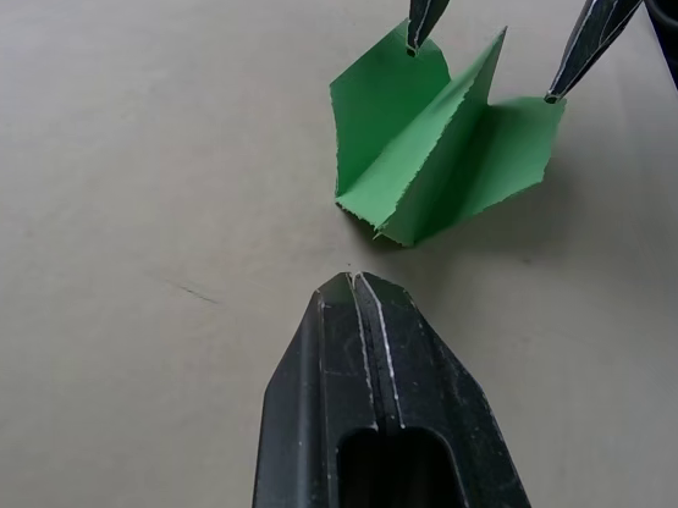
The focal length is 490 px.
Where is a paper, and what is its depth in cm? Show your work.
Pixel: (398, 143)
Edges: (368, 52), (492, 203)
Size in the image = √((492 − 368)² + (203 − 52)²) = 195 px
Real size ≈ 7.3 cm
Depth = focal length × real size / size in the image = 490 × 7.3 / 195 = 18.3 cm
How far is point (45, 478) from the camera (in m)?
0.094
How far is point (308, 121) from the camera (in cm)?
18.2
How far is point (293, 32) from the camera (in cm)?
22.0
